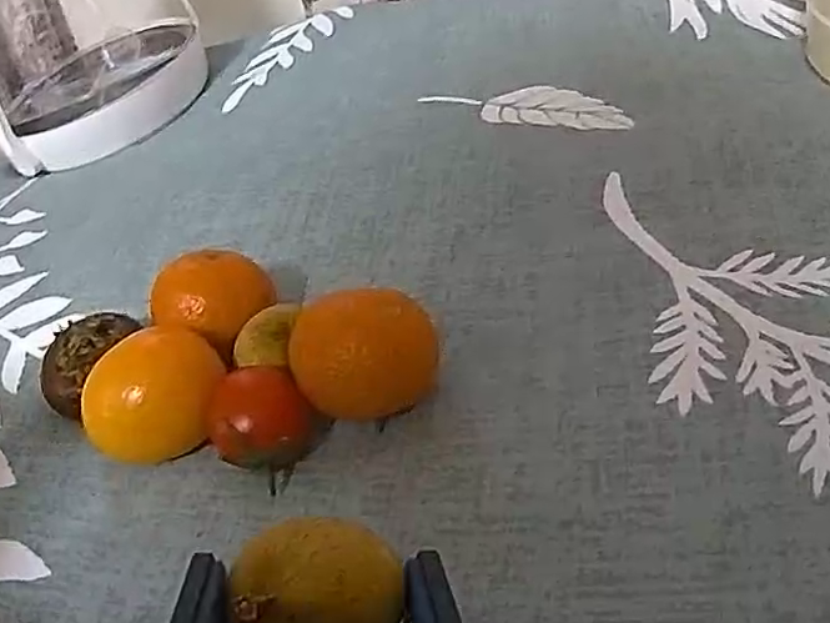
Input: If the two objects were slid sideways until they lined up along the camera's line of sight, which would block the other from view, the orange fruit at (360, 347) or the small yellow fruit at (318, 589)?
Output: the small yellow fruit
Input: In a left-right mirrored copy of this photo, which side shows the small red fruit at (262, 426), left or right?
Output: right
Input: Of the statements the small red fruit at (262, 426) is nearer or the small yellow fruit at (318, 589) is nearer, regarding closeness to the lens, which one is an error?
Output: the small red fruit is nearer
